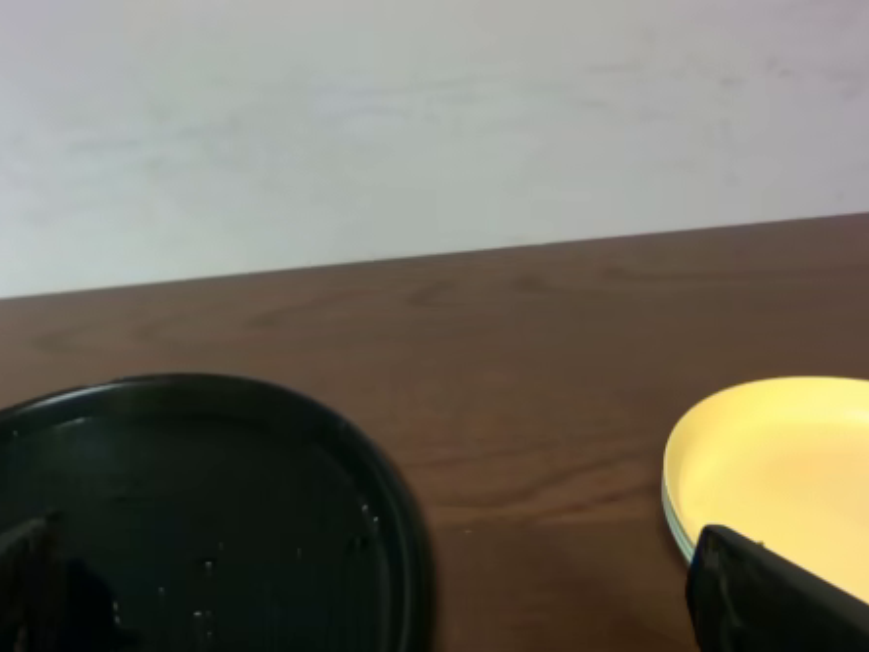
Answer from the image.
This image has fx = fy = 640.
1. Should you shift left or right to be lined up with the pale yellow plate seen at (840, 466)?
Right
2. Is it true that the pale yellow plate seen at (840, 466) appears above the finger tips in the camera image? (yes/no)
Yes
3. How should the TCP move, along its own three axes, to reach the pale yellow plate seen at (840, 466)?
23.0 cm to the right, then 10.9 cm down, then 18.6 cm forward
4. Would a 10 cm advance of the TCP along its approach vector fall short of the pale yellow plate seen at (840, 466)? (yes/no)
Yes
